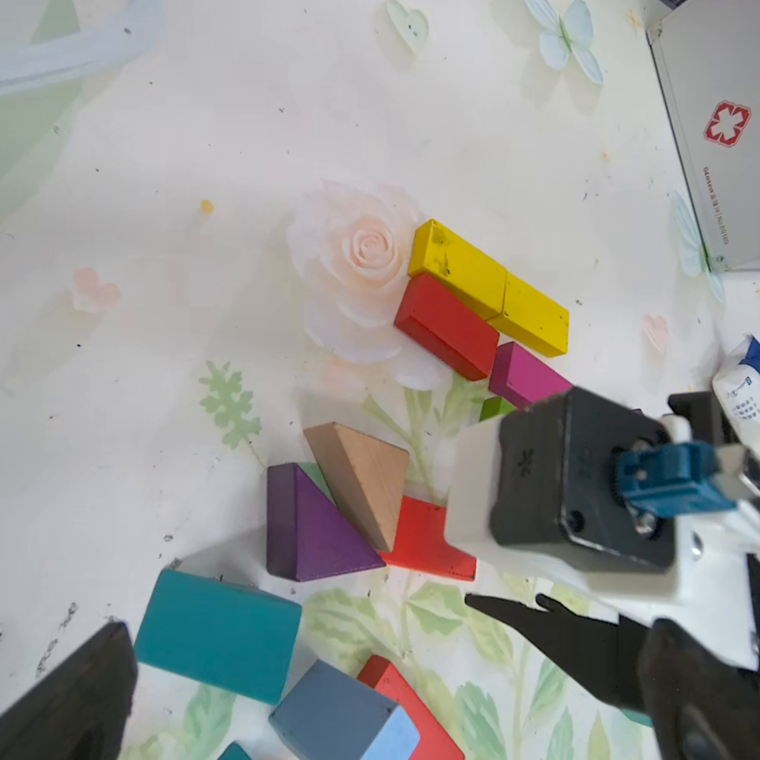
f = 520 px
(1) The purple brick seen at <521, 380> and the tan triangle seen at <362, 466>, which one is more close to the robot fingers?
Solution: The tan triangle.
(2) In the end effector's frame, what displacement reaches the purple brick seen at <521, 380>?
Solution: 7.5 centimeters right, then 6.1 centimeters down, then 20.9 centimeters forward.
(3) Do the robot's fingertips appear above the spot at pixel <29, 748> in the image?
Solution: Yes.
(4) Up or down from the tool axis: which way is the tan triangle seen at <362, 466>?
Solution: Down.
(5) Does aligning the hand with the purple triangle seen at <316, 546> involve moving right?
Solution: No.
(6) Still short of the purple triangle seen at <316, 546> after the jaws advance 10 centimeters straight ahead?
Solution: No.
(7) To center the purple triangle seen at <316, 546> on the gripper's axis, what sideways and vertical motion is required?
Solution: 3.1 centimeters left, then 6.2 centimeters down.
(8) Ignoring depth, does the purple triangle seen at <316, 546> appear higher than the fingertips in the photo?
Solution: Yes.
